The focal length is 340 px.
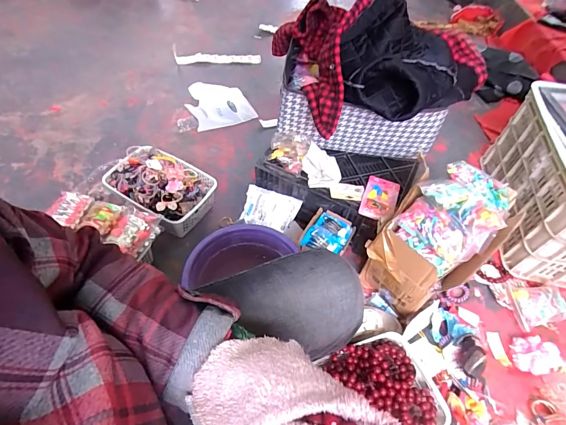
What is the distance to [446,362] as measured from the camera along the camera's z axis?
31.18 inches

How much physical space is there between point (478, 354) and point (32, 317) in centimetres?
85.2

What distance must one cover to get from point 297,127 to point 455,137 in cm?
71.9

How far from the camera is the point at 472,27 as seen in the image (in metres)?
1.856

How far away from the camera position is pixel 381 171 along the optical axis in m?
0.906

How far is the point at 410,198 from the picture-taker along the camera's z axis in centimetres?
73.1

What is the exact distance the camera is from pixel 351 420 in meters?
0.260

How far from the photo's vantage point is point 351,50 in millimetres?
753

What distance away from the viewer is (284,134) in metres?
0.920

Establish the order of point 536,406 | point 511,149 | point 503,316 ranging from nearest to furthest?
point 536,406 → point 503,316 → point 511,149

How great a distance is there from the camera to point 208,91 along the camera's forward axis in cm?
133.3

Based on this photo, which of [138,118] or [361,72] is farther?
[138,118]

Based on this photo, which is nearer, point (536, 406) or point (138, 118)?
point (536, 406)

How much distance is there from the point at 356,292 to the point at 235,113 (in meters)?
1.066

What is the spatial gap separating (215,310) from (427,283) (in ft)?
1.677

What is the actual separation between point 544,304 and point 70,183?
4.675 ft

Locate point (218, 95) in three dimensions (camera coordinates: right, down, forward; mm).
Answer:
(-256, -462, 1318)

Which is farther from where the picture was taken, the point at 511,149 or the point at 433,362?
the point at 511,149

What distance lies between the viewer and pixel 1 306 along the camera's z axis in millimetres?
172

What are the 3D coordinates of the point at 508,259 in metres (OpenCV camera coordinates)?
(0.627, 0.131, 0.966)

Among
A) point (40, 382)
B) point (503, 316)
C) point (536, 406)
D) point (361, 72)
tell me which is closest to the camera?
point (40, 382)

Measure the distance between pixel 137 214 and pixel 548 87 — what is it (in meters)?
1.223

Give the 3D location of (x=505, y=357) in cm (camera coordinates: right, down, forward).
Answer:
(52.8, 34.5, 82.5)
